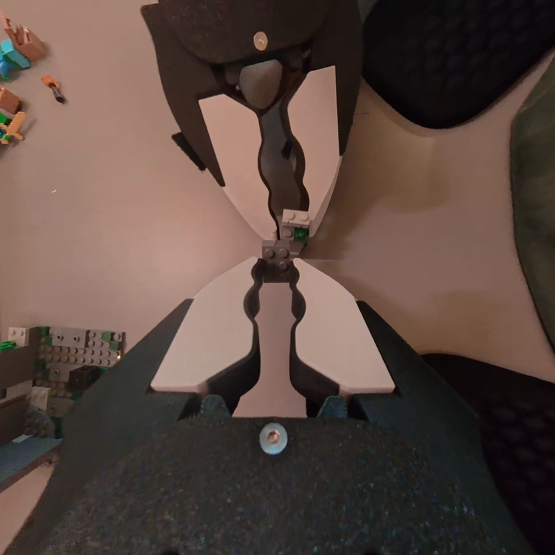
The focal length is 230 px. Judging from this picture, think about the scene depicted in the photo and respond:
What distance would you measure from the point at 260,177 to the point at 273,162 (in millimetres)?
90

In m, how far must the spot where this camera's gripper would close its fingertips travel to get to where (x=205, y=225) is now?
0.104

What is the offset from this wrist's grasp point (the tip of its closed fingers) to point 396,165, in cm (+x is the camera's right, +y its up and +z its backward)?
(10.5, 8.8, -5.9)

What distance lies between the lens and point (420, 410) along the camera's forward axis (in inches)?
2.30

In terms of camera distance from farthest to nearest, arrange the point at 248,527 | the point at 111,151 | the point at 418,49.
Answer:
the point at 111,151
the point at 418,49
the point at 248,527

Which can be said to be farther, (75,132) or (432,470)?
(75,132)

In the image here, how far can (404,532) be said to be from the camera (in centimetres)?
3.8

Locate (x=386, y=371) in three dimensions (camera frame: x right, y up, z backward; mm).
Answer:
(31, -27, -67)

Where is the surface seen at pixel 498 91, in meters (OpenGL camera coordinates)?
(0.176, 0.148, -0.185)

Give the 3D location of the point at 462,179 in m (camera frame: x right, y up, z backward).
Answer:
(0.157, 0.084, -0.198)

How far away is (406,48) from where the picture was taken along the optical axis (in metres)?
0.187

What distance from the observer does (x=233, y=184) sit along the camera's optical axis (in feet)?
0.439

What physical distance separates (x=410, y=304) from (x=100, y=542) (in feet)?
0.707

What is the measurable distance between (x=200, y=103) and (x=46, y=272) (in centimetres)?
23.2

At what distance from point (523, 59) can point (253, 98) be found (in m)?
0.216

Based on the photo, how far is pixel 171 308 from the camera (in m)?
0.215

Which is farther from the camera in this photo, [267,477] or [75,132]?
[75,132]

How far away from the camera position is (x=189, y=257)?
21.5 cm

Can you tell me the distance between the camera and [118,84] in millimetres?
226

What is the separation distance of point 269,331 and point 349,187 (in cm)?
14.6

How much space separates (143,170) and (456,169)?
0.281 metres

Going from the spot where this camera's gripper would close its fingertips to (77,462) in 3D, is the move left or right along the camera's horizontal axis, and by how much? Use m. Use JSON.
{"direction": "left", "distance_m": 0.040}

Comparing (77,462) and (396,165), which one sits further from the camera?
(396,165)

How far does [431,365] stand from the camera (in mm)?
183

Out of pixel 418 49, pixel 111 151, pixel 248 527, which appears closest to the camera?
pixel 248 527

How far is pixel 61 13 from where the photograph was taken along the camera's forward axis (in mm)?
233

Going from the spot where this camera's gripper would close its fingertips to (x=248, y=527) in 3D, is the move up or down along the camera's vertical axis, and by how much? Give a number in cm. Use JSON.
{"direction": "down", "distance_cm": 5.0}
